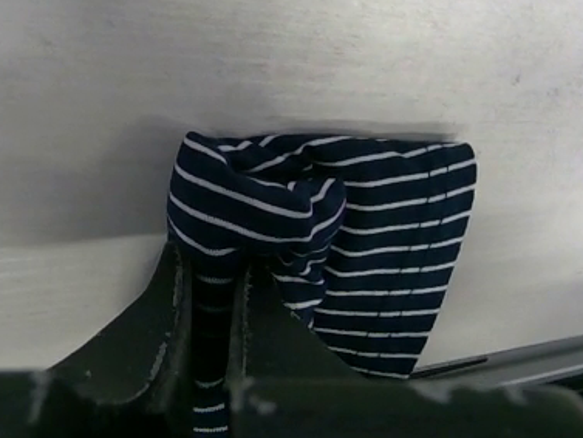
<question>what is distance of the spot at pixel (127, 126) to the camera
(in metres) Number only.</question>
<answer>0.129</answer>
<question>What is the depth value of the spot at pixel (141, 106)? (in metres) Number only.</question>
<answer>0.127</answer>
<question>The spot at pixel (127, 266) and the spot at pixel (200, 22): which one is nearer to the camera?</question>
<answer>spot at pixel (200, 22)</answer>
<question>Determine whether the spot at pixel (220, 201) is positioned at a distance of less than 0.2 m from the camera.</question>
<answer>Yes.</answer>
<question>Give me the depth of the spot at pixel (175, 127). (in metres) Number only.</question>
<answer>0.135</answer>
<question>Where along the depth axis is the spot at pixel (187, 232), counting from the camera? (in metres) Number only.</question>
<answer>0.130</answer>
